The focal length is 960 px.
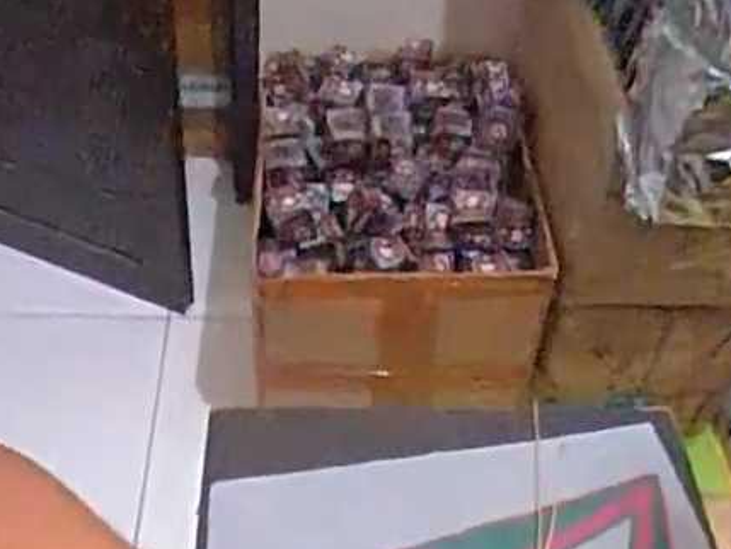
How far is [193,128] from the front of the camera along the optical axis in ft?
7.034

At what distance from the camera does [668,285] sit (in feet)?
4.633

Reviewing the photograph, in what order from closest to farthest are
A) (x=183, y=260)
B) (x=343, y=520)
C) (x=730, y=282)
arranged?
(x=343, y=520)
(x=730, y=282)
(x=183, y=260)

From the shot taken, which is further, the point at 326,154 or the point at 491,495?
the point at 326,154

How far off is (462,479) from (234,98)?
1403mm

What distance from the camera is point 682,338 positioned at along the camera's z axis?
1516 millimetres

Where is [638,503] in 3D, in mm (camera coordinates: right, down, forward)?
(219, 183, 772)

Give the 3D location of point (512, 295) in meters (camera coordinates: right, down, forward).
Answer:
(0.207, 0.029, 1.353)

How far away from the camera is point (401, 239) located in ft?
4.729

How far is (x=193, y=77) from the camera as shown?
205.2 cm

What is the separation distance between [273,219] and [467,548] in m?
0.802

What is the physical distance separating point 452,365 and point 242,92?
0.852 meters

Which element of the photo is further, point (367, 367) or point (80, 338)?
point (80, 338)

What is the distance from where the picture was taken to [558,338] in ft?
4.985

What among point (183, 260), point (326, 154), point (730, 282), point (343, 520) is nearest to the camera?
point (343, 520)

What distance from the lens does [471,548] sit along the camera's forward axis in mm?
732

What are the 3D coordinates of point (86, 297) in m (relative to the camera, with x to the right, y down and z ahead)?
(-0.547, 0.043, 1.899)

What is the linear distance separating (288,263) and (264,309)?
74 mm

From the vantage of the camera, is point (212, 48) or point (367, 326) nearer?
point (367, 326)

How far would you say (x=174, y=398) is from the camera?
1.866 meters

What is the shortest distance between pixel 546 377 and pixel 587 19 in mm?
576

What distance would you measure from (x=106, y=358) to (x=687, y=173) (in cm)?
122.6

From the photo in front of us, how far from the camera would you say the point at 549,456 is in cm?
79.3
